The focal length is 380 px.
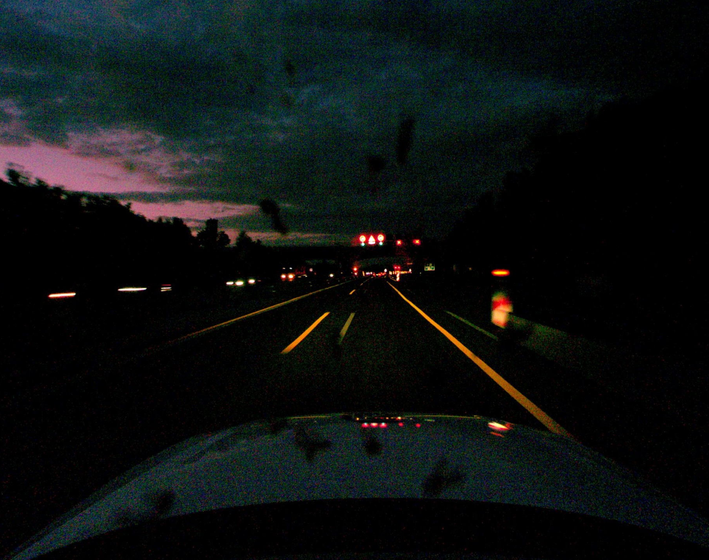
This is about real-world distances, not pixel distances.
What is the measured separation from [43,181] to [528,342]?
61775 mm

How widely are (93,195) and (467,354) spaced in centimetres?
5805

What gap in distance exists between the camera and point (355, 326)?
1065 cm

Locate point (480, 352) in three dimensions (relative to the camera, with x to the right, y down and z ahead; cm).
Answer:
(232, 131, 691)

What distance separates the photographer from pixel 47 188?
4896 centimetres

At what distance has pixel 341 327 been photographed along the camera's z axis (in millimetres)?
10597

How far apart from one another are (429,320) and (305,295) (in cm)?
1491

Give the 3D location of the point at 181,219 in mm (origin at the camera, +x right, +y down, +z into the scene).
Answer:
(-35972, -12525, 79673)

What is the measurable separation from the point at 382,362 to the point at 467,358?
1.49 m

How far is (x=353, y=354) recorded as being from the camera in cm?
697

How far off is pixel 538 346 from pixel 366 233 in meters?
69.8

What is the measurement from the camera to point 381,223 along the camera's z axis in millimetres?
75289

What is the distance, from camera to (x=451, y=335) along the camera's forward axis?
8716mm

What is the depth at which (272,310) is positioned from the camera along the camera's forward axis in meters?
15.6

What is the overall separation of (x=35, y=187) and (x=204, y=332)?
54332 mm

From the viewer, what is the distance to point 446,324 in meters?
10.6

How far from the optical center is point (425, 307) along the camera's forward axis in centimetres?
1541

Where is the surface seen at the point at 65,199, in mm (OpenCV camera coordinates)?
(-39827, -11026, 53212)
